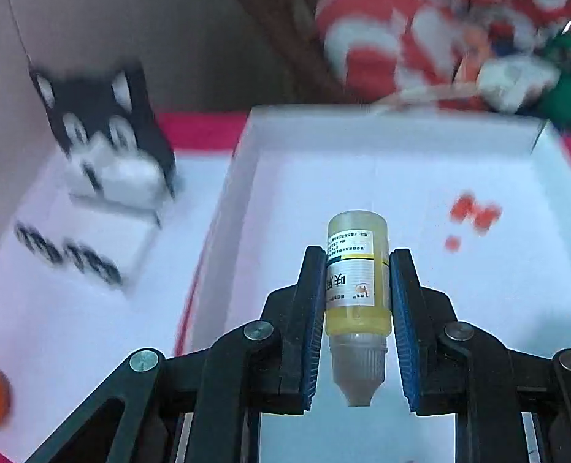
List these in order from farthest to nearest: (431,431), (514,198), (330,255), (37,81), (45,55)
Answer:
(45,55) > (514,198) > (37,81) > (431,431) > (330,255)

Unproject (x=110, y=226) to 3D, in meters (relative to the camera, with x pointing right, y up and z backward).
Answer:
(-0.137, -0.001, -0.274)

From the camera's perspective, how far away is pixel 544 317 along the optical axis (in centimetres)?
20.0

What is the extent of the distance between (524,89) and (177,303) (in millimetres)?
355

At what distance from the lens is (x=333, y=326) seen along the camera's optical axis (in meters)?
0.11

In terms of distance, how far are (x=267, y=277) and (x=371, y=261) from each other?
141 millimetres

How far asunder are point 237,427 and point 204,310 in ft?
0.49

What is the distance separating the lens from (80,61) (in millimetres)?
346

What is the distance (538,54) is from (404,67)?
363mm

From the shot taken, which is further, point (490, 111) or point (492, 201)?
point (490, 111)

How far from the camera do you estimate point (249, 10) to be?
0.932 ft

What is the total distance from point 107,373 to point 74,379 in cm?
2.8

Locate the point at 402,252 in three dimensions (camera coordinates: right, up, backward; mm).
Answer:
(36, -7, -113)

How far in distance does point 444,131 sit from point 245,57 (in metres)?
0.67

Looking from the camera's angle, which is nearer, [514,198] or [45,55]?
[514,198]

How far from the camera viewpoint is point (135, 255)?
257 mm

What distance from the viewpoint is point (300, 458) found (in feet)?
0.58

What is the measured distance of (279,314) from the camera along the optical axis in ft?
0.32

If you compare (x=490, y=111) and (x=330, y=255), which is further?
(x=490, y=111)

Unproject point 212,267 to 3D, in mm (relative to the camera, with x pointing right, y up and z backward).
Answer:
(-43, -22, -218)

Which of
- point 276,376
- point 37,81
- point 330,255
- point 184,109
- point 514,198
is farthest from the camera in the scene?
point 184,109

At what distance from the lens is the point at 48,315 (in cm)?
23.8

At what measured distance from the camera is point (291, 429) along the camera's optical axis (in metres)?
0.19
